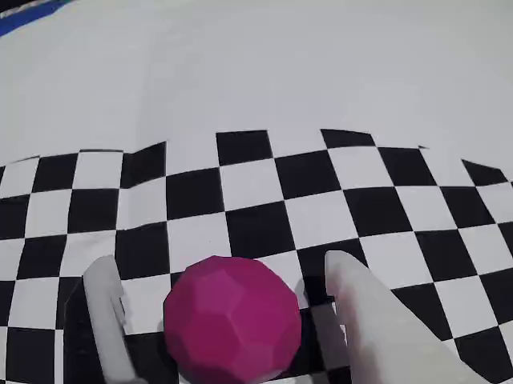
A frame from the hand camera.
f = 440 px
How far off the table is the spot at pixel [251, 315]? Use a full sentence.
Relative to the table, the height of the spot at pixel [251, 315] is 3.2 cm.
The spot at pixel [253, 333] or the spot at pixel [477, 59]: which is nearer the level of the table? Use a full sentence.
The one that's lower is the spot at pixel [477, 59].
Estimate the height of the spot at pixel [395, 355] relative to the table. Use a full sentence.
Relative to the table, the height of the spot at pixel [395, 355] is 4.2 cm.
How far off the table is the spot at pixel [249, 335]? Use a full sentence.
Measured up from the table, the spot at pixel [249, 335] is at 3.0 cm.
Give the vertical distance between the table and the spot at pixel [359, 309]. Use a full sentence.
Measured up from the table, the spot at pixel [359, 309] is at 3.4 cm.
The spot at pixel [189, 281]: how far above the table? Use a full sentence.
Relative to the table, the height of the spot at pixel [189, 281] is 3.0 cm.
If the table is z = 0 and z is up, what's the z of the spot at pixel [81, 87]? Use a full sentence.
Measured up from the table, the spot at pixel [81, 87] is at 0.0 cm.
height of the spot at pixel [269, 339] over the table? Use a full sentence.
Relative to the table, the height of the spot at pixel [269, 339] is 2.8 cm.
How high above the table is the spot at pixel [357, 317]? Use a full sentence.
Relative to the table, the height of the spot at pixel [357, 317] is 3.4 cm.
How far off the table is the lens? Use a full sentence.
The camera is 11.6 cm above the table.
